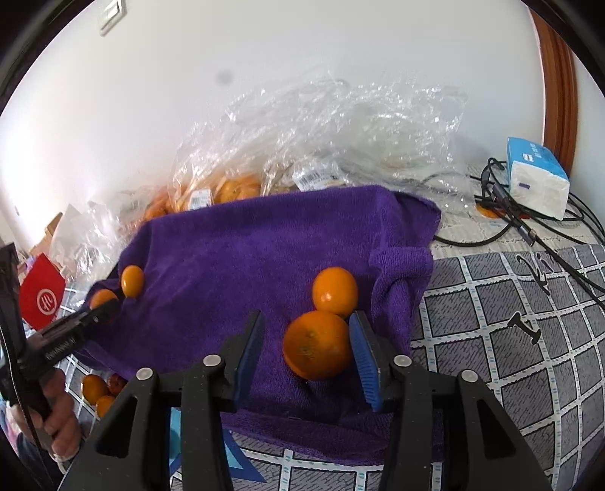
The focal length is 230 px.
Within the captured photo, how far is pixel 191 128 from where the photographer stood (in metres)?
0.340

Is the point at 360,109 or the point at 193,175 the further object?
the point at 193,175

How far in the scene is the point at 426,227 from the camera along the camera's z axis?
0.648 ft

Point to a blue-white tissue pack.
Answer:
(537,178)

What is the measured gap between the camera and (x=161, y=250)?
27.3 cm

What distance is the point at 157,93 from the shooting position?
287 millimetres

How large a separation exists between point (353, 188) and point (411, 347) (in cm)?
15.1

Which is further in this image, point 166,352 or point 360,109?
point 360,109

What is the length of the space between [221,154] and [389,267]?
312mm

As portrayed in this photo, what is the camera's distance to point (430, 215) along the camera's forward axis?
0.199 m

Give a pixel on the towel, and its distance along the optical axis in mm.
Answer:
(246, 257), 226 mm

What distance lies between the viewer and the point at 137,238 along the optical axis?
0.270m

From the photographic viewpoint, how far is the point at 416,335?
0.444 feet

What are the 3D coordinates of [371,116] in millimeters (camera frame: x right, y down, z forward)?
(77, -170, 237)

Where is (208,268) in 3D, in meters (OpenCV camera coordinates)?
(-0.102, 0.012, 0.227)

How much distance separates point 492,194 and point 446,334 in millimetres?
195

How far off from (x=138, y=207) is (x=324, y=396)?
1.301 feet

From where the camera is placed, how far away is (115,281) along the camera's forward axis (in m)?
0.219

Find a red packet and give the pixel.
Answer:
[42, 298]

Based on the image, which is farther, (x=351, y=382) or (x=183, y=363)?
(x=183, y=363)
